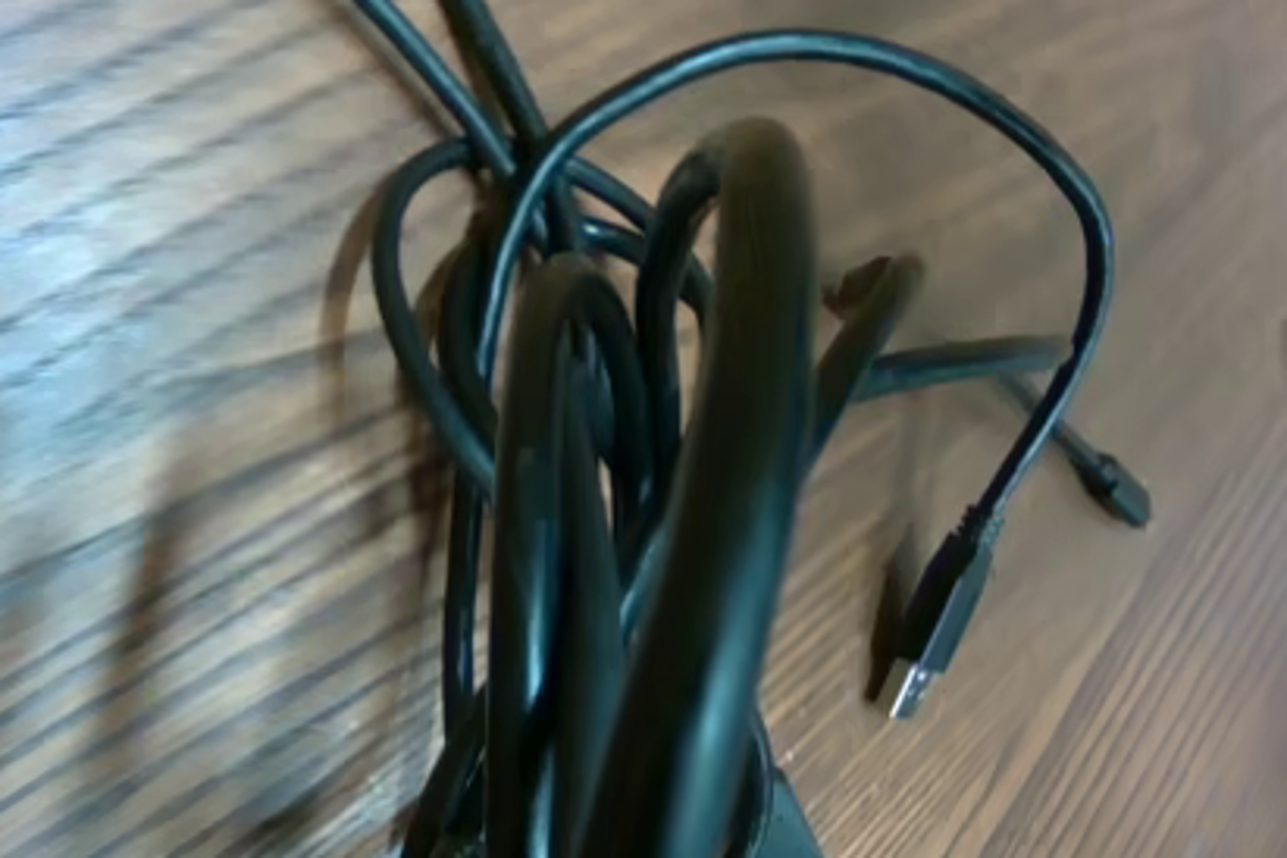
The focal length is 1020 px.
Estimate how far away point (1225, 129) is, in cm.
31.4
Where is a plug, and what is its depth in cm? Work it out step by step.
Position in the image: (959, 568)
Edge pixels: (892, 716), (975, 530)
Apparent size = √((975 − 892)² + (716 − 530)²) = 204 px
Physical size ≈ 4.4 cm
Distance = focal length × physical size / apparent size = 1020 × 4.4 / 204 = 22.0 cm
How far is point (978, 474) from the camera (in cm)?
24.0
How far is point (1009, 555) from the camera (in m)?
0.25
